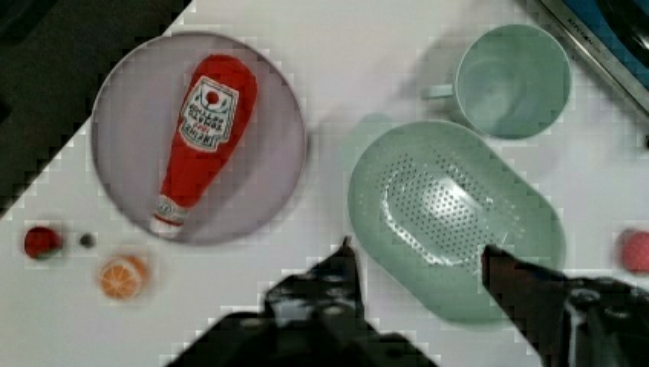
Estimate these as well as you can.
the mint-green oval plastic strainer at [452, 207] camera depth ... 55.3 cm
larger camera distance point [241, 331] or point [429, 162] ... Point [429, 162]
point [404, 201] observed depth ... 55.3 cm
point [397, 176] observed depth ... 55.2 cm
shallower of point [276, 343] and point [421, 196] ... Point [276, 343]
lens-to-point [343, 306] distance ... 11.2 cm
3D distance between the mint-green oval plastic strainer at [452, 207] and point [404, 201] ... 5.6 cm
